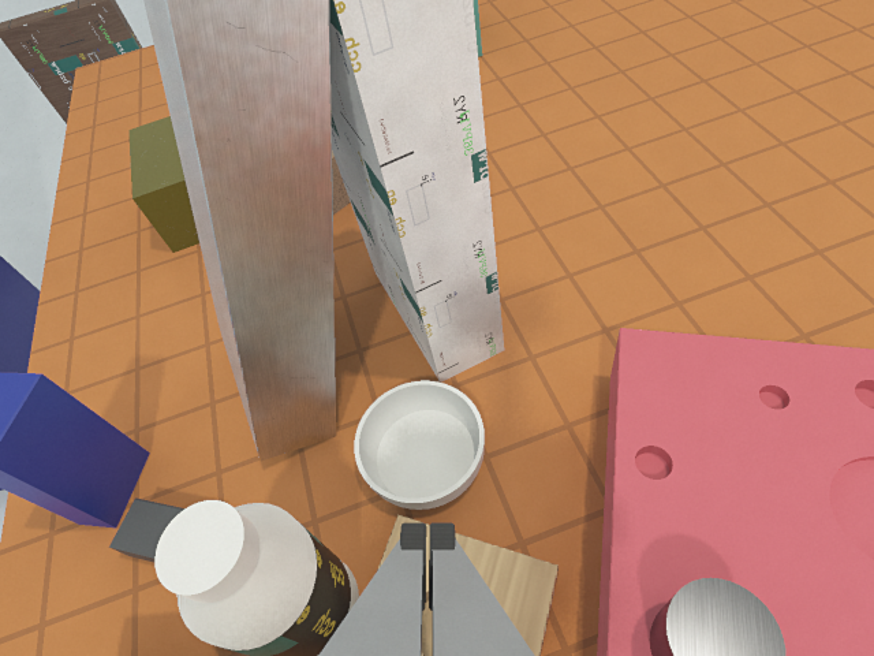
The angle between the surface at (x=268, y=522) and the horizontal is 60 degrees.
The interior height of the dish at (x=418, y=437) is 0.8 inches.
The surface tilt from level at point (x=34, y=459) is 90 degrees.
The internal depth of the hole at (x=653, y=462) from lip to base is 0.3 inches.
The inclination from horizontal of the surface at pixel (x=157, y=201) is 90 degrees.
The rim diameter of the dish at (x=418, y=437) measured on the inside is 2.5 inches.
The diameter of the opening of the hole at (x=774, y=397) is 0.5 inches.
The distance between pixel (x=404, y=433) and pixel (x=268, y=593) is 5.1 inches.
